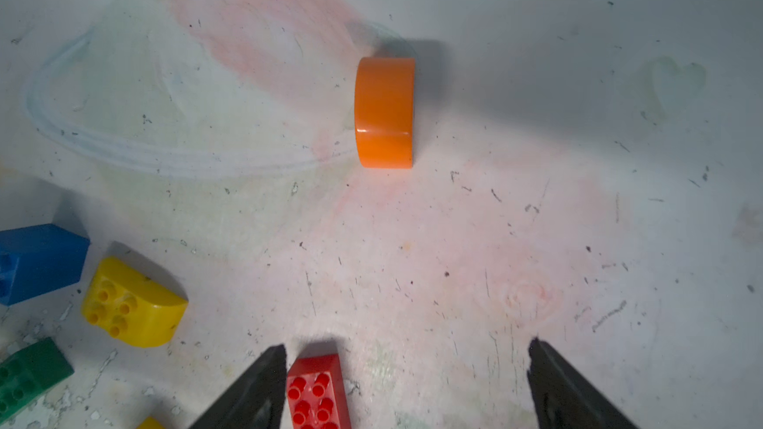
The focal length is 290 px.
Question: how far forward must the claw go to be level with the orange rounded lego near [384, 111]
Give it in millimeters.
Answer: 101

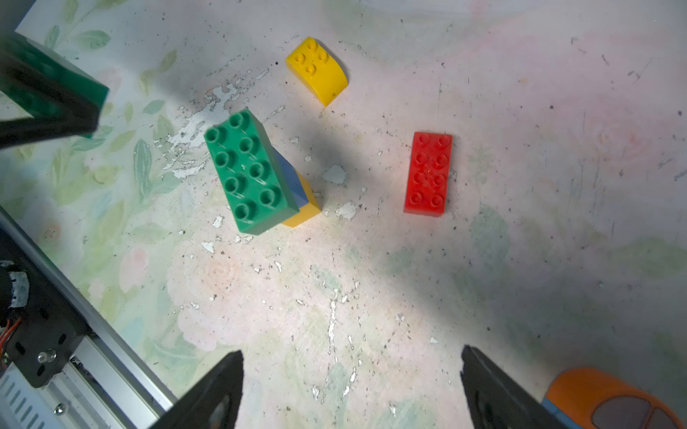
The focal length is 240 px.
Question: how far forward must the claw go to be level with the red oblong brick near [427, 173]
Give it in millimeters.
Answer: 136

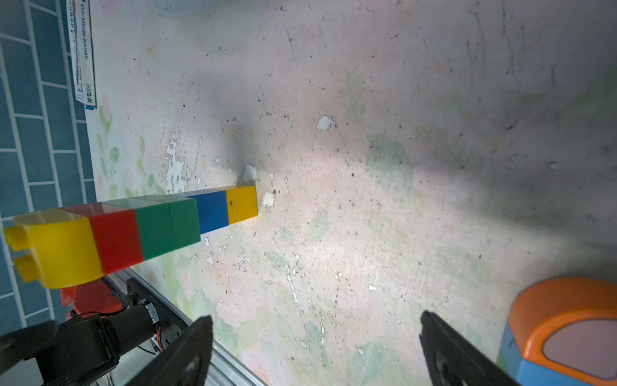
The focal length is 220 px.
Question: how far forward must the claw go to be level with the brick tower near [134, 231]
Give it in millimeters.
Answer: 48

